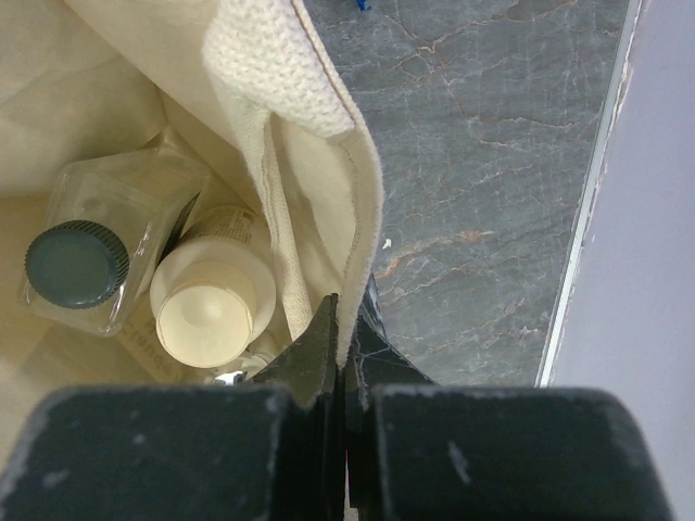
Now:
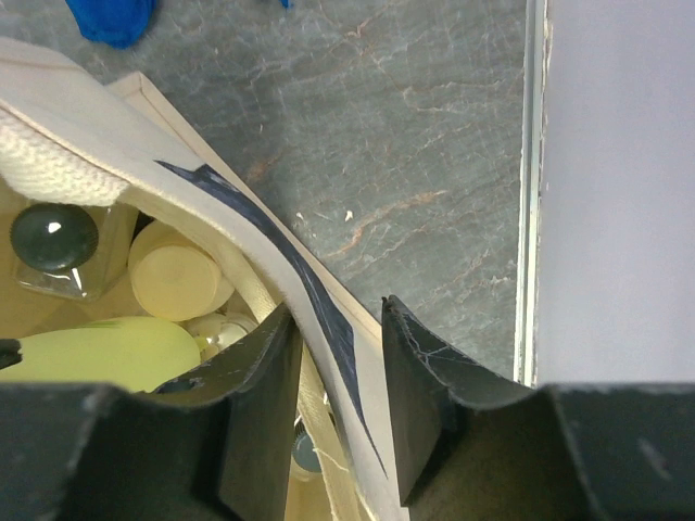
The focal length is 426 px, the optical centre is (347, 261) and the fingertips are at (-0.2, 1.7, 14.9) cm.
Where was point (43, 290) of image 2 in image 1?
[52, 319]
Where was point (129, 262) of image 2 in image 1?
[153, 290]
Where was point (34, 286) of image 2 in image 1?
[42, 314]
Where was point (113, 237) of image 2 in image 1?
[146, 261]
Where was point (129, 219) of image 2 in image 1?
[163, 238]
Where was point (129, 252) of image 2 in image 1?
[154, 277]
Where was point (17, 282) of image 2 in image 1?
[24, 306]
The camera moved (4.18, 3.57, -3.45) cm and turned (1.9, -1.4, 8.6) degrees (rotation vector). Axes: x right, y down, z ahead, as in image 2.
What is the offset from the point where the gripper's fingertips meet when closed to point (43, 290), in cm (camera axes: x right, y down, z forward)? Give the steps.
Match in image 1: (52, 319)
Lens distortion: small
Without the rotation = (52, 319) rotated by (-1.9, 1.4, -8.6) degrees = (78, 375)
Shift in y = 375 - 290 = 85 px
Pixels from centre = 375 - 261 = 114 px
Depth = (focal length * move down - pixels from centre * move ahead) / shift = (426 * 3.57 - 114 * (-3.45)) / 85 = (1520.82 - (-393.3)) / 85 = 1914.12 / 85 = 22.5 cm
Right of the camera ≈ -16.3 cm
Down from the camera ≈ 1.5 cm
Offset = (right, down, depth) - fingertips = (-16.3, 1.5, 22.5) - (-0.2, 1.7, 14.9) = (-16.1, -0.2, 7.6) cm
If I closed now, would that point be between the fingertips? no
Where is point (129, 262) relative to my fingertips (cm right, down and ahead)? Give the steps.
Match in image 1: (153, 290)
Lens distortion: small
Without the rotation = (153, 290) rotated by (-1.9, 1.4, -8.6) degrees = (172, 332)
Shift in y = 332 - 262 = 70 px
Pixels from centre = 332 - 261 = 71 px
Depth = (focal length * move down - pixels from centre * move ahead) / shift = (426 * 3.57 - 71 * (-3.45)) / 70 = (1520.82 - (-244.95)) / 70 = 1765.77 / 70 = 25.2 cm
Right of the camera ≈ -13.1 cm
Down from the camera ≈ 0.0 cm
Offset = (right, down, depth) - fingertips = (-13.1, 0.0, 25.2) - (-0.2, 1.7, 14.9) = (-12.9, -1.7, 10.3) cm
If I closed now, would that point be between the fingertips? no
